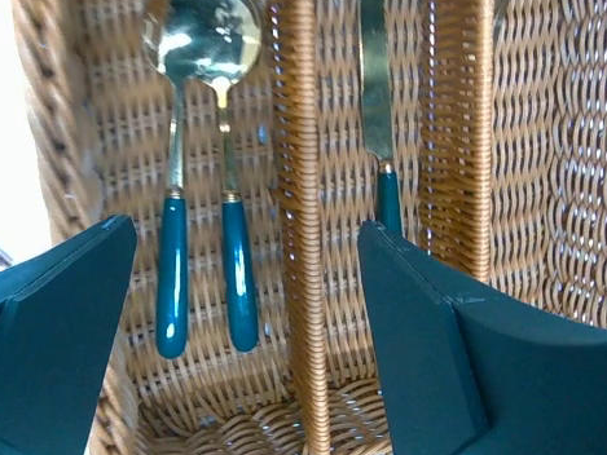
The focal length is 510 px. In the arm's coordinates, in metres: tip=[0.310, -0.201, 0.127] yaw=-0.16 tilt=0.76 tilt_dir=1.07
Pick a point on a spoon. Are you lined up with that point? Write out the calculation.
Spoon: at (168, 18)
Going straight down, the gripper lands at: (187, 171)
Offset right in the image ≈ -0.010 m
Offset up in the image ≈ 0.068 m
Image right, in the arm's axes = (cos(yaw), sin(yaw)) = (cos(-0.16), sin(-0.16)) = (0.987, -0.159)
Image up, in the arm's axes = (-sin(yaw), cos(yaw)) = (0.159, 0.987)
Move = offset right × image right + offset up × image up = -0.010 × (0.987, -0.159) + 0.068 × (0.159, 0.987) = (0.001, 0.069) m
Goal = tip + move = (0.310, -0.201) + (0.001, 0.069) = (0.311, -0.132) m
Length of the move = √(0.001² + 0.069²) = 0.069 m
Lined up (within 0.02 m)? 0.069 ≥ 0.02, so no
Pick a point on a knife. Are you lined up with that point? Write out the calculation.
Knife: at (375, 91)
Going straight down, the gripper lands at: (187, 171)
Offset right in the image ≈ 0.098 m
Offset up in the image ≈ 0.038 m
Image right, in the arm's axes = (cos(yaw), sin(yaw)) = (cos(-0.16), sin(-0.16)) = (0.987, -0.159)
Image up, in the arm's axes = (-sin(yaw), cos(yaw)) = (0.159, 0.987)
Move = offset right × image right + offset up × image up = 0.098 × (0.987, -0.159) + 0.038 × (0.159, 0.987) = (0.103, 0.022) m
Goal = tip + move = (0.310, -0.201) + (0.103, 0.022) = (0.413, -0.179) m
Length of the move = √(0.103² + 0.022²) = 0.105 m
Lined up (within 0.02 m)? 0.105 ≥ 0.02, so no
